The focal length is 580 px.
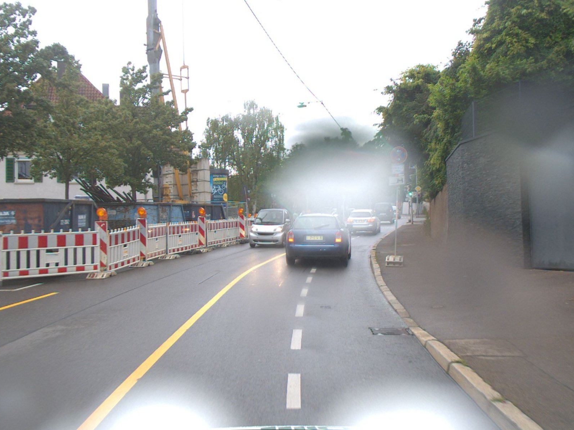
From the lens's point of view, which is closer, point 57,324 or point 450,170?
point 57,324

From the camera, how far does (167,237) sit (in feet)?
60.1

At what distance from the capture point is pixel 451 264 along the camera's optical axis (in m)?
14.2

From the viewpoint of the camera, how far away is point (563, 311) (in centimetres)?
769

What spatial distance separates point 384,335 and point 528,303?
2568mm

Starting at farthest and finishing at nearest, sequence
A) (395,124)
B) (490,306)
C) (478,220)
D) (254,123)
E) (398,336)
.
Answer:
(254,123) > (395,124) > (478,220) > (490,306) > (398,336)

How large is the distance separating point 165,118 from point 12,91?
11.6 m

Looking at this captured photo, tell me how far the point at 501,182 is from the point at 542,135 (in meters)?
1.55

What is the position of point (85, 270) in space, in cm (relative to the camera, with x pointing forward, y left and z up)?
(1302, 455, -120)

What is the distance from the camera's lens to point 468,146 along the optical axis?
15.2m

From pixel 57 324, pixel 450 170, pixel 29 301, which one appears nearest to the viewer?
pixel 57 324

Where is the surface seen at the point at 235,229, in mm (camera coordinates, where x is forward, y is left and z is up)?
(26562, 2367, -618)

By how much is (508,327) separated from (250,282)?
20.5ft

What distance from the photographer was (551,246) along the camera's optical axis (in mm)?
12520

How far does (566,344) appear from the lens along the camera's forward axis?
6.10 metres

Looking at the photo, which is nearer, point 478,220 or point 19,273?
point 19,273

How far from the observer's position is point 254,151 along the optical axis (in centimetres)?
5483

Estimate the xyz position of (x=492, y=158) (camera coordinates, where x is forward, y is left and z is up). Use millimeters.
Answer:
(14017, -4931, 1296)

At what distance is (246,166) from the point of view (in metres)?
54.4

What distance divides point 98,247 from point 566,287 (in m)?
9.64

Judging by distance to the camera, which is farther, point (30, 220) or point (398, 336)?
point (30, 220)

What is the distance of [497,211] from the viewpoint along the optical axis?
46.4 ft

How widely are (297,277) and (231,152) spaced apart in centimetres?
4478
